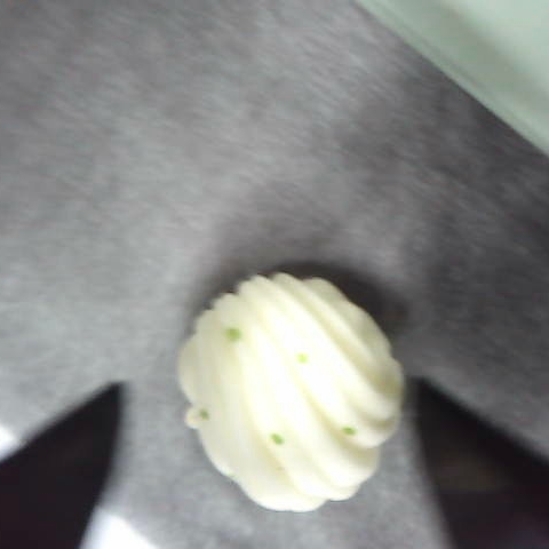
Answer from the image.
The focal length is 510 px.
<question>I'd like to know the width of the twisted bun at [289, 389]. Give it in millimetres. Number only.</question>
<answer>57</answer>
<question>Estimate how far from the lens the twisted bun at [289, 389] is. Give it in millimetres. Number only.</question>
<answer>113</answer>
